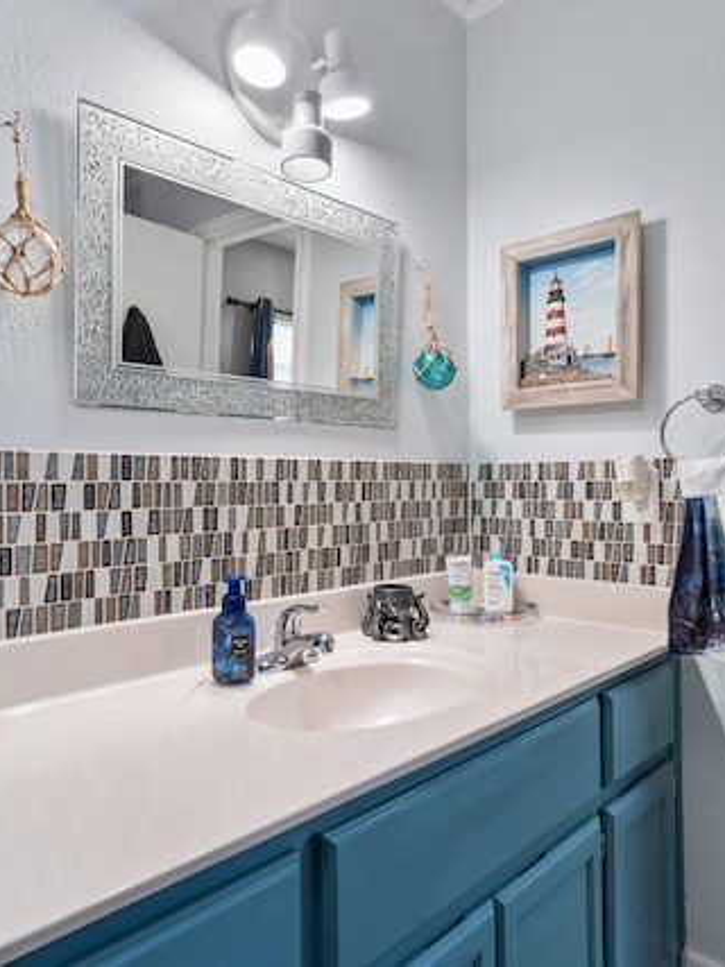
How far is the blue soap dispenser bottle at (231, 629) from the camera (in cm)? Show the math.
Endpoints: (234, 573), (233, 685)
Real size ≈ 18.6 cm
Size in the image = √((234 − 233)² + (685 − 573)²) = 112 px
Focal length ≈ 700 px
Distance = focal length × real size ÷ size in the image = 700 × 18.6 ÷ 112 = 116.3 cm
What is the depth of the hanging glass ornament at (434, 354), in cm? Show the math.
Endpoints: (420, 266), (454, 380)
Real size ≈ 29.2 cm
Size in the image = √((454 − 420)² + (380 − 266)²) = 119 px
Distance = focal length × real size ÷ size in the image = 700 × 29.2 ÷ 119 = 171.8 cm
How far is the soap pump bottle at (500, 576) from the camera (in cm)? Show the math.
Endpoints: (498, 537), (497, 615)
Real size ≈ 18.4 cm
Size in the image = √((498 − 497)² + (615 − 537)²) = 78 px
Distance = focal length × real size ÷ size in the image = 700 × 18.4 ÷ 78 = 165.1 cm
